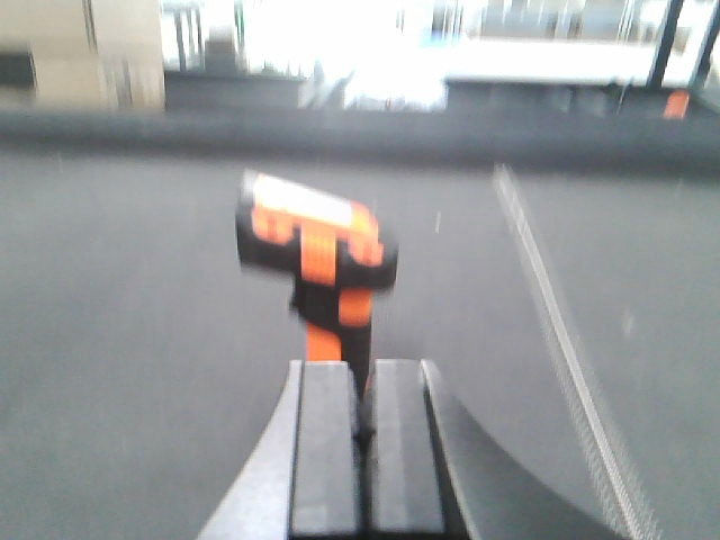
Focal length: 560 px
The range from the camera to the surface at x=290, y=477 is 8.1cm.
The surface at x=689, y=172 sits 88.1cm from the camera.
In this image, the depth of the surface at x=470, y=260 is roughly 65.4cm.
The segment joining the surface at x=424, y=116 and the surface at x=470, y=260 has a length of 53.5cm.
By my estimate, the surface at x=57, y=88 is 97.4cm from the camera.
From the surface at x=263, y=207 to the surface at x=290, y=477 it is 24.3cm.
The estimated depth of the surface at x=309, y=154 from the camera is 94.5cm.
The straight-line distance between the surface at x=689, y=172 and the surface at x=57, y=88 is 105.3cm.
